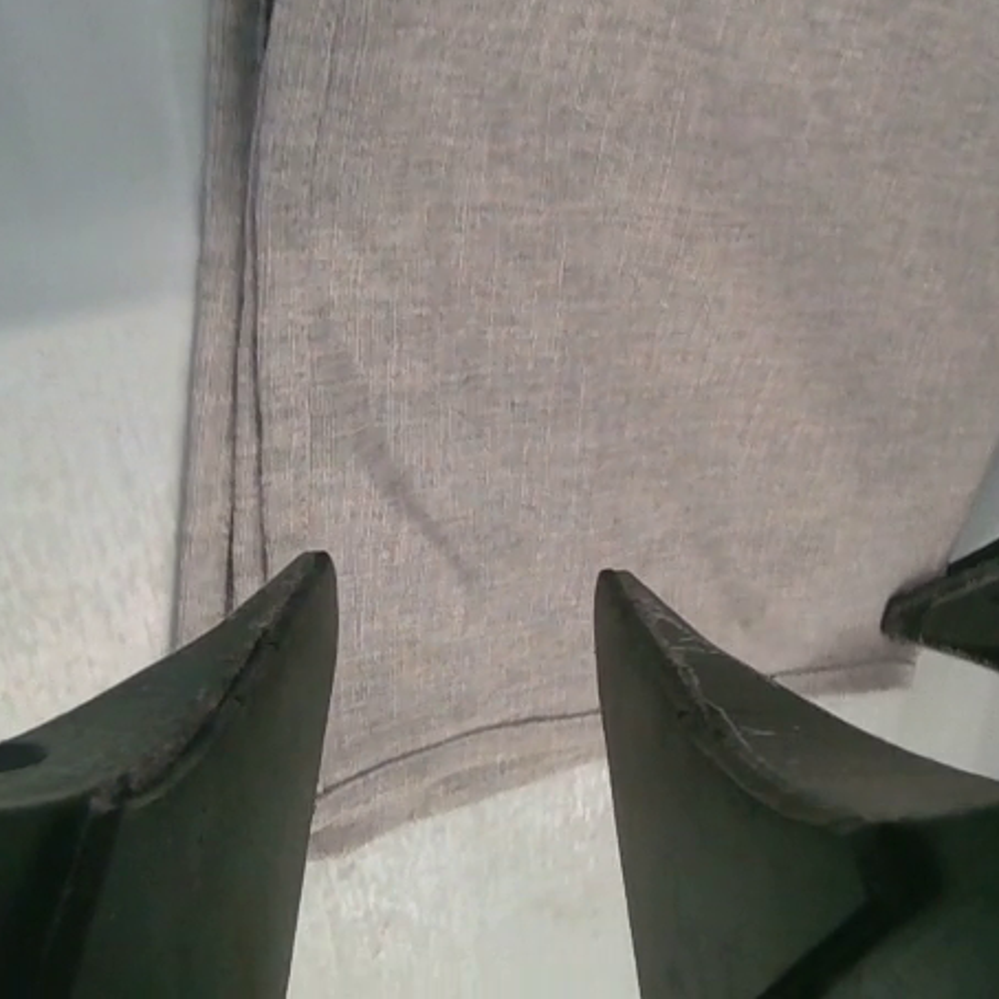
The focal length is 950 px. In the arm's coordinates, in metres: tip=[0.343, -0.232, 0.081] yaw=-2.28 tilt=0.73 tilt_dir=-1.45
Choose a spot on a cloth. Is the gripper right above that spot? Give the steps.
Cloth: pixel (643, 190)
Spot straight below the gripper: (299, 461)
Gap right in the image ≈ 0.091 m
Gap up in the image ≈ 0.053 m
Image right, in the arm's axes = (cos(yaw), sin(yaw)) = (cos(-2.28), sin(-2.28)) = (-0.651, -0.759)
Image up, in the arm's axes = (-sin(yaw), cos(yaw)) = (0.759, -0.651)
Move = gap right × image right + gap up × image up = 0.091 × (-0.651, -0.759) + 0.053 × (0.759, -0.651) = (-0.019, -0.104) m
New position = tip + move = (0.343, -0.232) + (-0.019, -0.104) = (0.324, -0.336) m
Distance to move = √((-0.019)² + (-0.104)²) = 0.106 m
Lined up (within 0.02 m)? 0.106 ≥ 0.02, so no
